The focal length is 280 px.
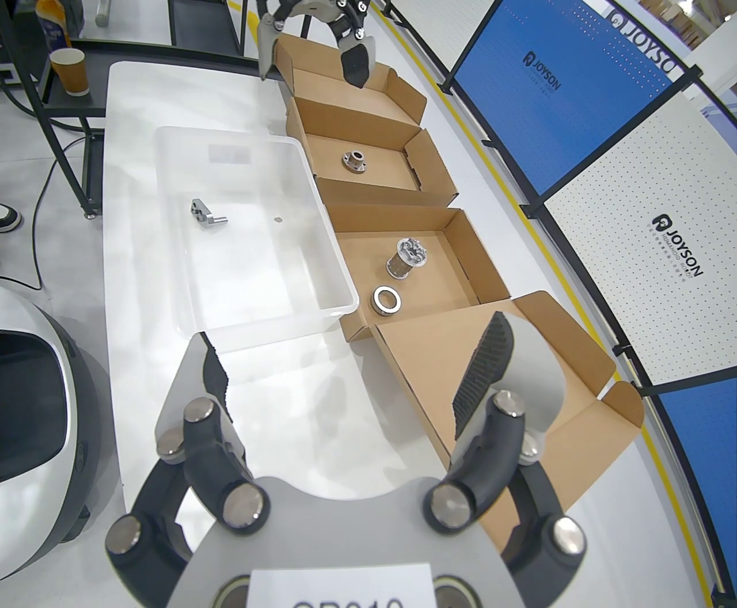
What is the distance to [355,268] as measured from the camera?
0.486 metres

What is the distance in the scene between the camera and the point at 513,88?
6.638 feet

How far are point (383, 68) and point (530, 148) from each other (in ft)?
6.242

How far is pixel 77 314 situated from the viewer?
0.812 meters

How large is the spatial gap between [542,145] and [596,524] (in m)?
2.306

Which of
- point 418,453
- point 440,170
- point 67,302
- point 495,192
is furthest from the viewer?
point 495,192

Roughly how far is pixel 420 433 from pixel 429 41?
3.532 metres

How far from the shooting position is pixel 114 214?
1.169ft

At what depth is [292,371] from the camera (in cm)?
35.8

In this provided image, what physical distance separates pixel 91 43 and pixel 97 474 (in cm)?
129.4

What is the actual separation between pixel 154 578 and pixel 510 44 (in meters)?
3.011

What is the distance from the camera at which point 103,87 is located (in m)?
0.729

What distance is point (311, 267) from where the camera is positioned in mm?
434

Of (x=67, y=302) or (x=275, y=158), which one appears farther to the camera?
(x=67, y=302)

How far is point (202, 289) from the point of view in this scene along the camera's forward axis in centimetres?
36.2

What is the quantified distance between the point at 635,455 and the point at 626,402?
1520mm

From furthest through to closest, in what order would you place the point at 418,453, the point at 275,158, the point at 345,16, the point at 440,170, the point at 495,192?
the point at 495,192 → the point at 440,170 → the point at 275,158 → the point at 418,453 → the point at 345,16

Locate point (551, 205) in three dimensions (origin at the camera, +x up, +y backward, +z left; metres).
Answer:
(0.707, -2.004, -1.420)

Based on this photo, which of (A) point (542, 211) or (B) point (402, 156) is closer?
(B) point (402, 156)

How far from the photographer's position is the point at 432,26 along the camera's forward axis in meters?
2.492

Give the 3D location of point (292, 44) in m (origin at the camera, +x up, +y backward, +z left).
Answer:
(0.592, -0.604, 0.160)

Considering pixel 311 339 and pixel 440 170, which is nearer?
pixel 311 339

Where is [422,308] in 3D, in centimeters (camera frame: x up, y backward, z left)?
(-1.9, -50.8, -11.1)
